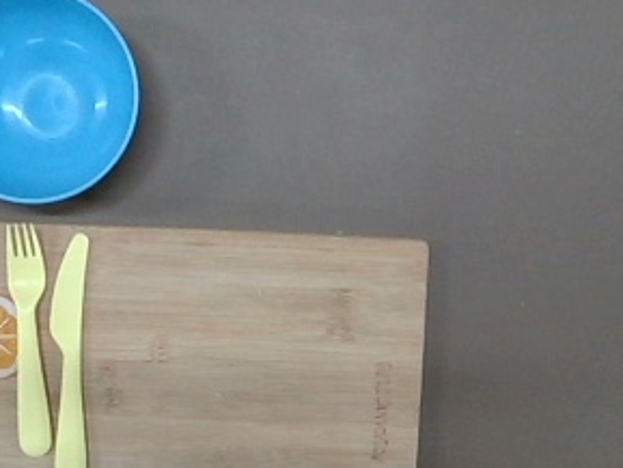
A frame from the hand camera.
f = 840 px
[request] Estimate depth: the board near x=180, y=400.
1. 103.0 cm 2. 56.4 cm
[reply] 2.
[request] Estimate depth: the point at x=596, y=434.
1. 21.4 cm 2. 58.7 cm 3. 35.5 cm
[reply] 2.
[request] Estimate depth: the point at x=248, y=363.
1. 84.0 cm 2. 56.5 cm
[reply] 2.
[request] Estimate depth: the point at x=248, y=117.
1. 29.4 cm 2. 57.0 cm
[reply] 2.
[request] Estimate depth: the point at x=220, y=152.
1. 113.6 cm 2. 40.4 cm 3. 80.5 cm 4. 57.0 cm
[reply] 4.
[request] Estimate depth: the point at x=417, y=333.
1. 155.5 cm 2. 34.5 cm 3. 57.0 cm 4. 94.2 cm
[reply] 3.
